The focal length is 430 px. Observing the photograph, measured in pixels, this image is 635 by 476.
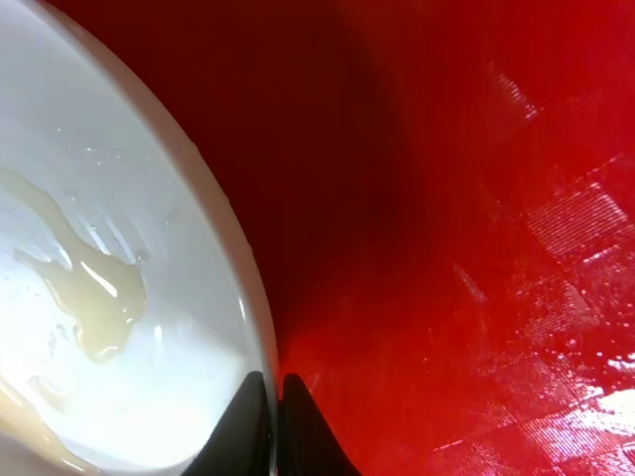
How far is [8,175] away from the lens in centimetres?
11.0

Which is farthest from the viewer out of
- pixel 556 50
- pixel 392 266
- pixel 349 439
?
pixel 349 439

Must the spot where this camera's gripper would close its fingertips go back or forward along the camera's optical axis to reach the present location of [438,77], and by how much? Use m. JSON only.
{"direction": "back", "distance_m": 0.021}

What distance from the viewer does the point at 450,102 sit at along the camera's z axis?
7.5 cm

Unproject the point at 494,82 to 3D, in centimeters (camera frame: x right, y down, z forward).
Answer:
(2.8, -2.5, 7.2)

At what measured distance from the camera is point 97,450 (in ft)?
0.494

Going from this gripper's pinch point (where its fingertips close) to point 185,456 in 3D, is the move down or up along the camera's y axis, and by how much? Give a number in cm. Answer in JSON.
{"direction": "down", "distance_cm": 3.7}

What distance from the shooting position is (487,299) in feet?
0.284

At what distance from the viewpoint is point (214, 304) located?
0.106 m

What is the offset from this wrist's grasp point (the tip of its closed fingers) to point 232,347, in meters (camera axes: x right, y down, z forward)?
(-0.012, -0.006, 0.016)

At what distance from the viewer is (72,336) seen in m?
0.129

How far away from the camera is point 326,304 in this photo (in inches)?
3.85

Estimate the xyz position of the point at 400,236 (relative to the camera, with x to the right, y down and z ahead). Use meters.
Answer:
(0.016, 0.000, 0.086)

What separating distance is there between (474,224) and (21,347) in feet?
0.493

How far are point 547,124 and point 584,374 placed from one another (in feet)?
0.160

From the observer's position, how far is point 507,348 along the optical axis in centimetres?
8.9

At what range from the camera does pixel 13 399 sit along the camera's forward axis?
0.509 ft

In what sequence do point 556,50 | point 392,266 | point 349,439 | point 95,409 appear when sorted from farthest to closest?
point 95,409 → point 349,439 → point 392,266 → point 556,50

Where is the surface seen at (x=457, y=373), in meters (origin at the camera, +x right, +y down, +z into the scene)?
(0.029, 0.029, 0.095)

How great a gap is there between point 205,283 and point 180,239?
1.3 centimetres

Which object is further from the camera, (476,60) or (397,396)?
(397,396)

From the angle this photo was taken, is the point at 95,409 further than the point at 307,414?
Yes

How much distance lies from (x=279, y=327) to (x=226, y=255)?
0.072 feet

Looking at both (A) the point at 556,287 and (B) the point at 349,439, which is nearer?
(A) the point at 556,287

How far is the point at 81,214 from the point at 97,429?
8.5cm

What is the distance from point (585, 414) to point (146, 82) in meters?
0.112

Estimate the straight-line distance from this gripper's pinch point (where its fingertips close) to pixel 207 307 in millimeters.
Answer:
28
